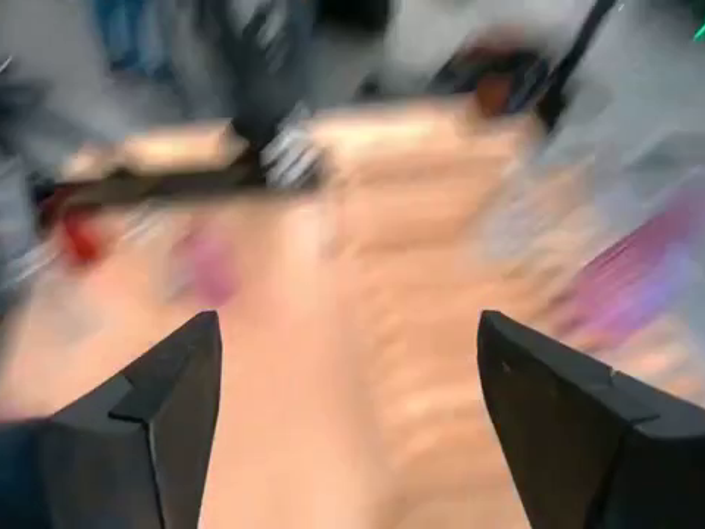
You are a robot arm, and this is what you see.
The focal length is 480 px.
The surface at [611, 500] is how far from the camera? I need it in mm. Looks like 72 millimetres.
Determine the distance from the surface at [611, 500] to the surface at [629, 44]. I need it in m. roughly 3.454 metres
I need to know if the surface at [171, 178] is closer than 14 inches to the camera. No
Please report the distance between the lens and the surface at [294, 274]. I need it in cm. I'd estimate 68.5 centimetres.
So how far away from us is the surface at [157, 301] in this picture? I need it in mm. Somewhere near 647 millimetres.
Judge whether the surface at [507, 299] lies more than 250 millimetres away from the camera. Yes
